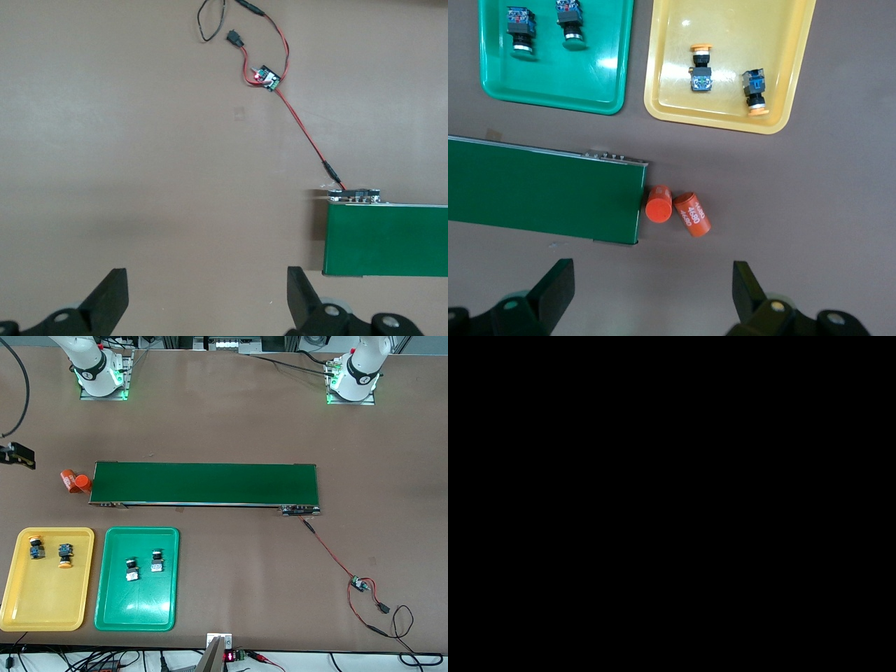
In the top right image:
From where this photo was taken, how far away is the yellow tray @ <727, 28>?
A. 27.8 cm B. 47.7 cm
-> B.
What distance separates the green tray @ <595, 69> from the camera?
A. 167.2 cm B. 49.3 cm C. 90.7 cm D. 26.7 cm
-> B.
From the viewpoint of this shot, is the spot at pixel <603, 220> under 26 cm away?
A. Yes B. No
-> B.
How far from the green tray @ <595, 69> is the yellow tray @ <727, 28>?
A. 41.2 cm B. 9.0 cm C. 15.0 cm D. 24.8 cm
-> D.
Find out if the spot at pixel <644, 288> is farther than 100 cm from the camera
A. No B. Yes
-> A.
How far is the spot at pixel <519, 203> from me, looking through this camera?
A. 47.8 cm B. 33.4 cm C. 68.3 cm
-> A.
